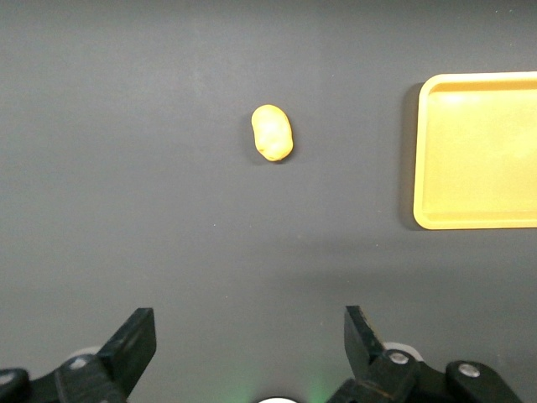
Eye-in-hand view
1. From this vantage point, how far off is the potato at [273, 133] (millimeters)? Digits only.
530
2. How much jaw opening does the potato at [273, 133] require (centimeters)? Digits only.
6.3
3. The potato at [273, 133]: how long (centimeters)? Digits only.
9.6
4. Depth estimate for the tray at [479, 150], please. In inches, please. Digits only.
22.6
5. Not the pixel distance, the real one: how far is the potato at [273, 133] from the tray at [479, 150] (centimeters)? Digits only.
37.0
